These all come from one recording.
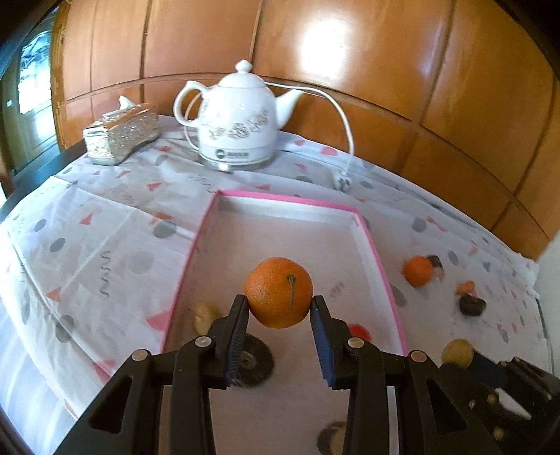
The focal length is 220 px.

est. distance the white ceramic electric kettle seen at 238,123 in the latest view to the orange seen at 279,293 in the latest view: 290 mm
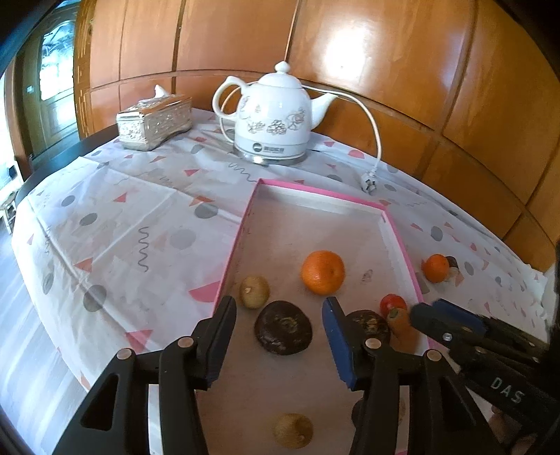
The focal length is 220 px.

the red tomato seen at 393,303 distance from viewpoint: 172 mm
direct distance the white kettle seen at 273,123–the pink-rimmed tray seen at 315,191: 148 mm
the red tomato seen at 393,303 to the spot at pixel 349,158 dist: 361 mm
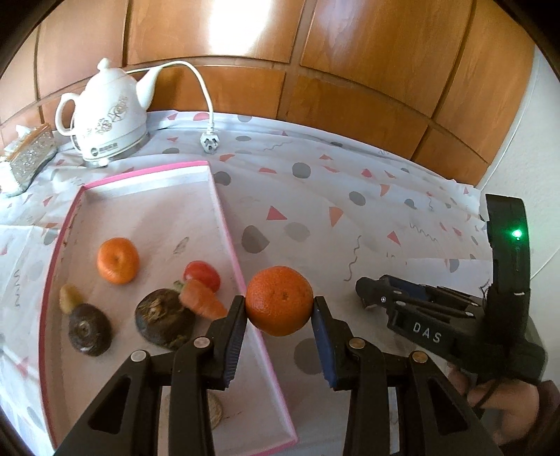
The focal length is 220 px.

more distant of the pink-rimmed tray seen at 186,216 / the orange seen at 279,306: the pink-rimmed tray
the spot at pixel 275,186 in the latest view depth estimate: 286 mm
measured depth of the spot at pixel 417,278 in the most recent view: 242 mm
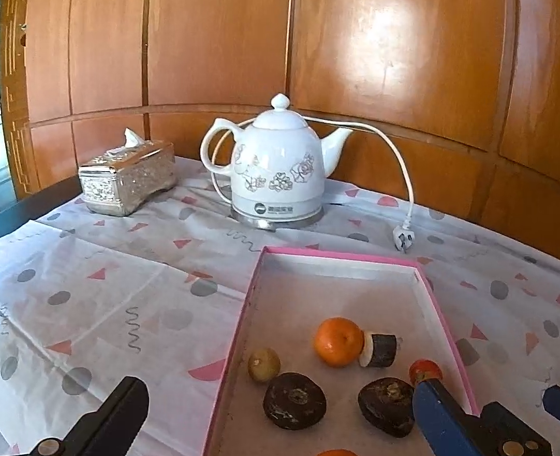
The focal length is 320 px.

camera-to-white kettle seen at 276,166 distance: 440 mm
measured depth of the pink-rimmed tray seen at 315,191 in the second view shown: 280 mm
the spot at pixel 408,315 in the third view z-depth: 106 mm
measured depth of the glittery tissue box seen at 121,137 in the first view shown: 317 mm
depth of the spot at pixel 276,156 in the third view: 342 mm
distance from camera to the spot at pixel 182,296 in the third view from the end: 175 mm
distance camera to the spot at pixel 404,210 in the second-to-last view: 344 mm
